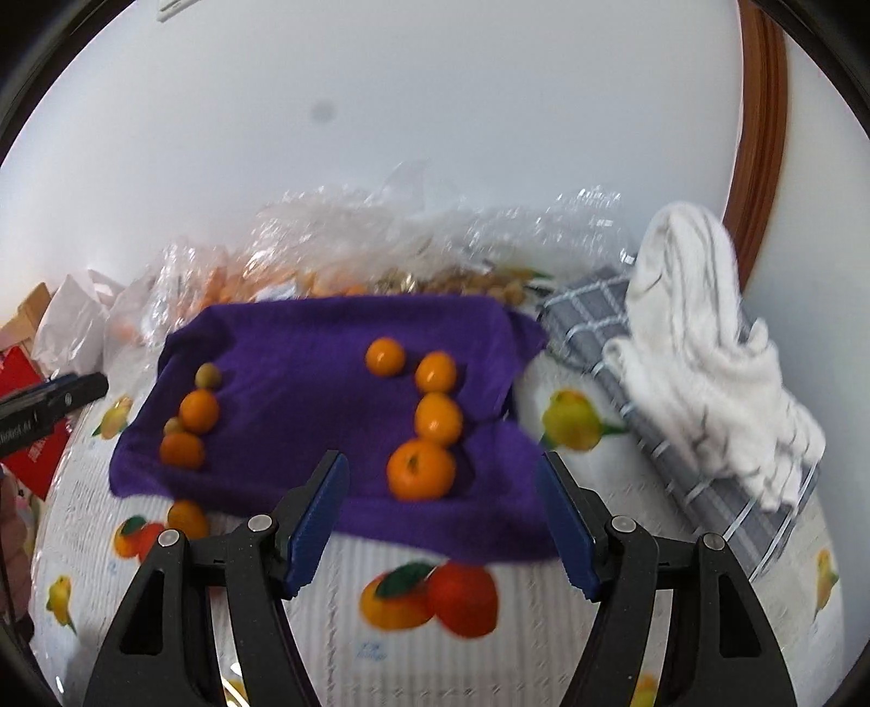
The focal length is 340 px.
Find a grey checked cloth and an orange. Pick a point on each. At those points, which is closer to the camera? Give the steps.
Grey checked cloth: at (581, 317), depth: about 28.6 cm
Orange: at (421, 470), depth: about 18.9 cm
Depths: 18.9 < 28.6
Closer: orange
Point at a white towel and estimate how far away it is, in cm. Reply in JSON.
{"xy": [711, 391], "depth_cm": 18.6}
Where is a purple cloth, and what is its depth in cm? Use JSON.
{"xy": [300, 394], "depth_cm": 27.3}
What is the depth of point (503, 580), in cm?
17.3
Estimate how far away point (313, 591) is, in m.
0.166
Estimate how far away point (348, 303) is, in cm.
31.7
